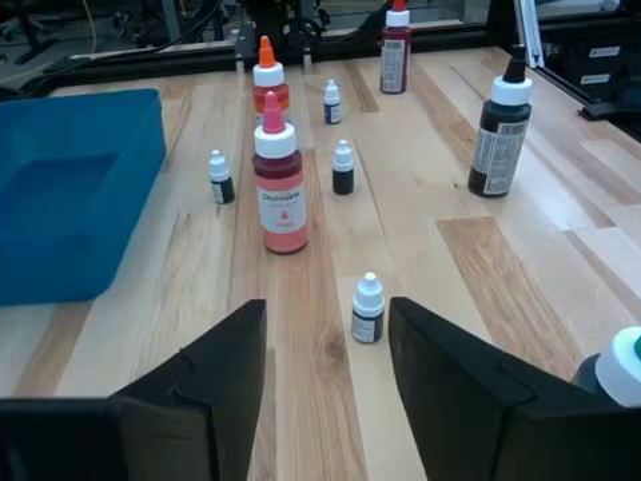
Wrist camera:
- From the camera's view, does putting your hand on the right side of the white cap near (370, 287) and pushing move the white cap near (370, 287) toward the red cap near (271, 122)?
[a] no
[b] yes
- b
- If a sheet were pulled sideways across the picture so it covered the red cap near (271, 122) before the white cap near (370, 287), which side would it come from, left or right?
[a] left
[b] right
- a
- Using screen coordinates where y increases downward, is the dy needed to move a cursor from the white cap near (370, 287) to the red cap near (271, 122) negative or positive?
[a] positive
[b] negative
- b
